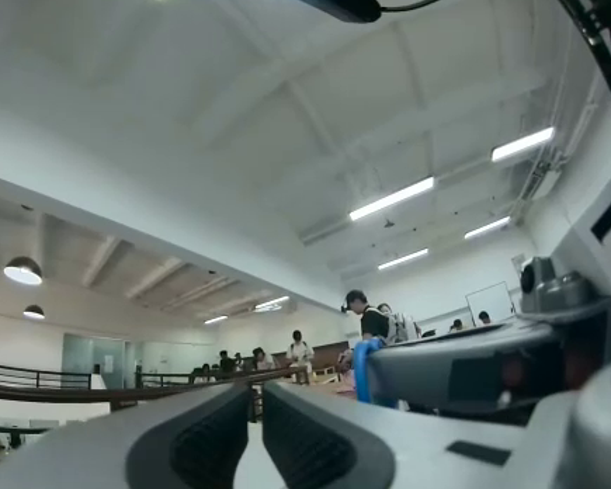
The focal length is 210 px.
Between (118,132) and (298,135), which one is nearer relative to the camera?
(118,132)

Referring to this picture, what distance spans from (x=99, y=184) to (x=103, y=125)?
2.369 feet

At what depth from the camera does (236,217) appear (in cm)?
265.1

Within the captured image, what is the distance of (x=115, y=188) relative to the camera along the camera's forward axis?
4.104 feet

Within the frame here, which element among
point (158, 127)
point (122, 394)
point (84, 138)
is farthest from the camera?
point (158, 127)

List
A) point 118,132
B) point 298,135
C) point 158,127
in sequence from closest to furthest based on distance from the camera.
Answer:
point 118,132 < point 158,127 < point 298,135

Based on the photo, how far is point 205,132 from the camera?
2.369 m

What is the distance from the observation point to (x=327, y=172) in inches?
133.02

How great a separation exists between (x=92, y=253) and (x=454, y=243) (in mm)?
9205

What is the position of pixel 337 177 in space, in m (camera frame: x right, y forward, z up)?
(0.539, 3.524, 1.088)

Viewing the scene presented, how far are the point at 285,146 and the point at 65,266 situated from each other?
5742mm

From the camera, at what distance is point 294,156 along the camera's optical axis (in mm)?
3068

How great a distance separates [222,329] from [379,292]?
16.459 feet

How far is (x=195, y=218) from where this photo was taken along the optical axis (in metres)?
1.953

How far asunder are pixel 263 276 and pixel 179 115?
7.324 feet

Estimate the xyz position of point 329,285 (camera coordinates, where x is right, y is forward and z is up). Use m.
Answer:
(0.582, 5.026, -0.970)

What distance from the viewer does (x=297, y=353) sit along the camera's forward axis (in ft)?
11.955

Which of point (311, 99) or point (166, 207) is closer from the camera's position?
point (166, 207)

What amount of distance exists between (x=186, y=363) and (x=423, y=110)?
7.834 meters

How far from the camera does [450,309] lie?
531.4 centimetres

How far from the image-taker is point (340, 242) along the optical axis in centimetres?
489.2

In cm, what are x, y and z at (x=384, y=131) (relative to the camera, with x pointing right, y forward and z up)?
(115.4, 295.7, 161.7)

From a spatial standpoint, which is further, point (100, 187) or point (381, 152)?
point (381, 152)
